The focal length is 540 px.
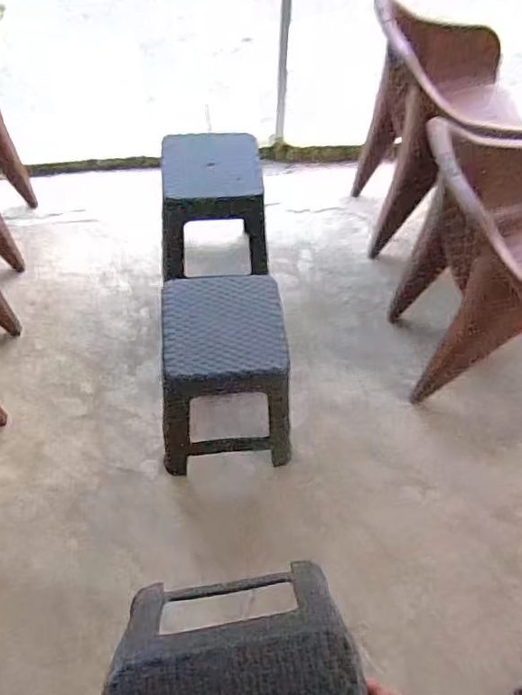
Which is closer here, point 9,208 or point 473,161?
point 473,161

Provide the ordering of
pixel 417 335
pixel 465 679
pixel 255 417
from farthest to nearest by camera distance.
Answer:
pixel 417 335 → pixel 255 417 → pixel 465 679

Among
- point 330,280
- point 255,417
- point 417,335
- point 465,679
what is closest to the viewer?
point 465,679

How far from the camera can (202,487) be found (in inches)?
57.94

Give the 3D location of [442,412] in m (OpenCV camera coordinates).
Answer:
(0.548, 0.195, 1.632)

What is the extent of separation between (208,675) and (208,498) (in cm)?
87.9

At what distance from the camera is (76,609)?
1.323 meters

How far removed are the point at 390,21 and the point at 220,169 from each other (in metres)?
0.573

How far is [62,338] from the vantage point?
1.744 meters

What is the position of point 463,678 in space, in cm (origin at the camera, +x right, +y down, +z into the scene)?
(47.6, 77.8, 126.1)

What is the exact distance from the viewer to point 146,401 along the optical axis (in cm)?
162.1

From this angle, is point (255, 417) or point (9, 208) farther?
point (9, 208)

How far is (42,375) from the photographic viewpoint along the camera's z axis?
5.414 feet

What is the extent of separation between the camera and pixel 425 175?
5.517 feet

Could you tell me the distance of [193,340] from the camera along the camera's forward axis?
123.4cm

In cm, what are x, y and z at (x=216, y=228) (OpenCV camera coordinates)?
(-15.2, -40.3, 184.8)

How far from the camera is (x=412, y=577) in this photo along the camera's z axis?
4.552 feet

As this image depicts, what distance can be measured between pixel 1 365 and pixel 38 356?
0.108 metres

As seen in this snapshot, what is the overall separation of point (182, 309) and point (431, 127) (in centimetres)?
70.3

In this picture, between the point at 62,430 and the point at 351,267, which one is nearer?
the point at 62,430

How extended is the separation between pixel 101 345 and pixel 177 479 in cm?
53.8

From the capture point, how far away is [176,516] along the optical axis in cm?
144.4

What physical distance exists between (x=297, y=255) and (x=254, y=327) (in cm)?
77.1
